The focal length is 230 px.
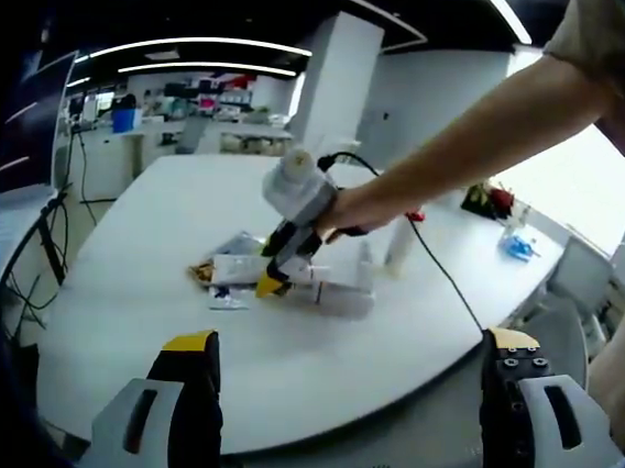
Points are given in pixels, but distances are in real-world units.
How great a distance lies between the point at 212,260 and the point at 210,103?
5.025 m

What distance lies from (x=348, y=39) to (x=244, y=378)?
315.1 cm

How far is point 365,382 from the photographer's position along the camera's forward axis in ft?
0.731

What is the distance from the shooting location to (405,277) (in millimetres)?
423

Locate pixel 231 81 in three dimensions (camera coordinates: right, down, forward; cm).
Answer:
(-224.7, -391.3, 487.9)

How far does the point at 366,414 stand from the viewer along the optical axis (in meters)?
0.185

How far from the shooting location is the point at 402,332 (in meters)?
0.298

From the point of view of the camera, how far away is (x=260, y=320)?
11.28 inches

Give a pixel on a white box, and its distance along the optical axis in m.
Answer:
(344, 292), 0.322 m

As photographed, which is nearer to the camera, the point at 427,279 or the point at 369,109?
the point at 427,279

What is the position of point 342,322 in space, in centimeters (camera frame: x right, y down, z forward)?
(4.0, 12.3, 30.5)

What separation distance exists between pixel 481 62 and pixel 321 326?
310.1 centimetres

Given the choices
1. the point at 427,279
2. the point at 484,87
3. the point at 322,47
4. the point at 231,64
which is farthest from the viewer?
the point at 231,64

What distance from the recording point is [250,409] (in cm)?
17.8

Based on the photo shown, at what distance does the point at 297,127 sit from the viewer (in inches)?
112.81

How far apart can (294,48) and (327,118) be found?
2825 mm

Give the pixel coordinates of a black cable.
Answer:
[447,274]

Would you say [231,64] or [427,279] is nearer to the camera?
[427,279]

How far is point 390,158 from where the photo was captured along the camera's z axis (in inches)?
120.97

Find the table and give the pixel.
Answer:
(133, 293)

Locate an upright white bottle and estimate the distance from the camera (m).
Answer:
[401, 244], 0.386 m
